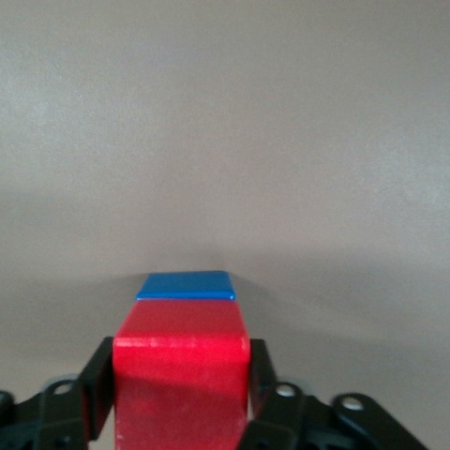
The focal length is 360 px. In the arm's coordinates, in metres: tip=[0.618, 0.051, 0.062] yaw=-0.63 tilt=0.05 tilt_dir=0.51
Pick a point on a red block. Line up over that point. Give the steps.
Red block: pixel (181, 351)
Going straight down, the gripper lands at: (187, 358)
Error right in the picture ≈ -0.001 m
Error up in the picture ≈ 0.015 m
Picture right, in the arm's axes = (cos(yaw), sin(yaw)) = (cos(-0.63), sin(-0.63)) = (0.808, -0.589)
Picture up, in the arm's axes = (-sin(yaw), cos(yaw)) = (0.589, 0.808)
Move = error right * picture right + error up * picture up = -0.001 * (0.808, -0.589) + 0.015 * (0.589, 0.808) = (0.008, 0.013) m
New position = tip + move = (0.618, 0.051) + (0.008, 0.013) = (0.626, 0.064) m
Length of the move = sqrt(0.008^2 + 0.013^2) = 0.015 m
Lined up already (within 0.02 m)? 0.015 < 0.02, so yes
